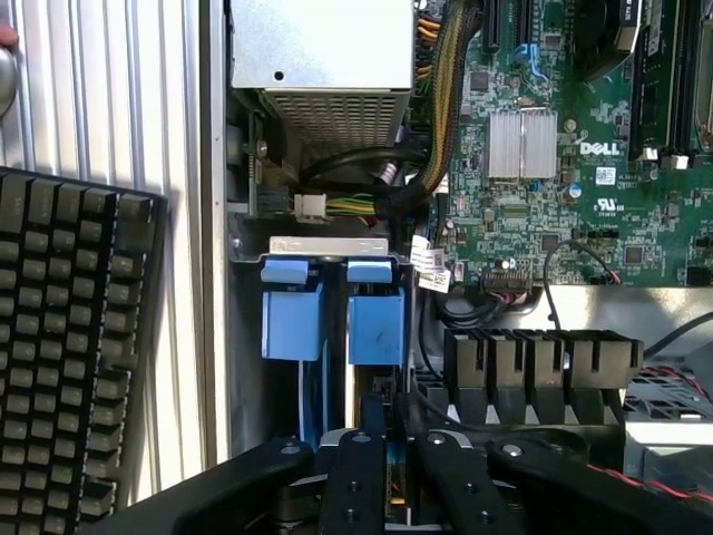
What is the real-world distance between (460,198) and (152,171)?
225mm

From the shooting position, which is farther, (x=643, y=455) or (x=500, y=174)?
(x=500, y=174)

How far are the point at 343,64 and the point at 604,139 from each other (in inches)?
8.83

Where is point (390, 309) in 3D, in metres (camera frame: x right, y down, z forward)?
(0.013, 0.014, 0.167)

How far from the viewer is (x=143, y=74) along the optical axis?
318mm

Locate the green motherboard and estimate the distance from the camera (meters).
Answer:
(557, 146), 0.294 meters

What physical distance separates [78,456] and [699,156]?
1.564ft

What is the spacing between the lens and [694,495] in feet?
0.566

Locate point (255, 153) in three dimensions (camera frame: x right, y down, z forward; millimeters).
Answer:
(-41, -49, 179)

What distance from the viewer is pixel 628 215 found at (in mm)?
297

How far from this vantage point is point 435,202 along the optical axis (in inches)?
9.84

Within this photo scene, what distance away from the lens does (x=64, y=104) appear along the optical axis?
320 millimetres

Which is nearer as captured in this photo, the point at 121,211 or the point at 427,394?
the point at 427,394

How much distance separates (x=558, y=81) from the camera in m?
0.290

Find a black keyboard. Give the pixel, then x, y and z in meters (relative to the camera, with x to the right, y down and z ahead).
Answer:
[67,357], at (-0.202, 0.059, 0.304)

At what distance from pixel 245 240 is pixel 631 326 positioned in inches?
11.40

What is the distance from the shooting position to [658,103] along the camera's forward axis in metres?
0.271

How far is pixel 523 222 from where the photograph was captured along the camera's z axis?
0.981 feet

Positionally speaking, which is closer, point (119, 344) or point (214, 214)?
point (214, 214)
